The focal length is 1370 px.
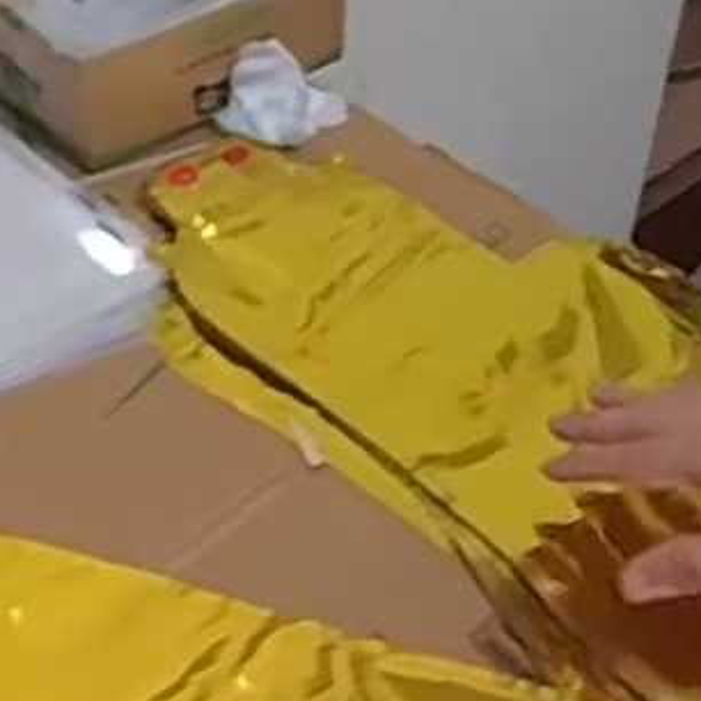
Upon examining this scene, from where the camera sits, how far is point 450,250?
0.693m

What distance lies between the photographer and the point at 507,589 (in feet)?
1.828

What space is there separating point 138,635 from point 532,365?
217 mm

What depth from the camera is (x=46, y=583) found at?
54.1 cm

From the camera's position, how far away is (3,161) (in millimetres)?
703

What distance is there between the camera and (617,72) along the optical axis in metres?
1.462

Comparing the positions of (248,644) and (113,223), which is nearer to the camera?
(248,644)

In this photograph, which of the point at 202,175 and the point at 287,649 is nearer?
the point at 287,649

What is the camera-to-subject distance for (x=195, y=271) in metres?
0.657

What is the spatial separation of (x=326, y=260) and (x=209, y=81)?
13.9cm

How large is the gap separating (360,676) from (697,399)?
16.1cm

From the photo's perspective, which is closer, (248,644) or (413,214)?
(248,644)

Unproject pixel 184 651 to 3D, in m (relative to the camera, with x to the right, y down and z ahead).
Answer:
(-0.061, 0.109, 0.525)

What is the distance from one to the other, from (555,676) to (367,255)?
231 mm

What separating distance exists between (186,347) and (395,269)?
11.1 cm

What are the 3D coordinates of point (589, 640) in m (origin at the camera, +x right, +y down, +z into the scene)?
(0.093, 0.111, 0.547)

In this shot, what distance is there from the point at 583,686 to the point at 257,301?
0.752ft

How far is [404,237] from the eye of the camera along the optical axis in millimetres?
684

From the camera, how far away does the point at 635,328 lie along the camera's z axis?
0.642 metres

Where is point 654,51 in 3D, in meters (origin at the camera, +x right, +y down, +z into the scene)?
(0.327, -0.320, 1.442)

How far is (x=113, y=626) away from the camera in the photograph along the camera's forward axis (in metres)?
0.531
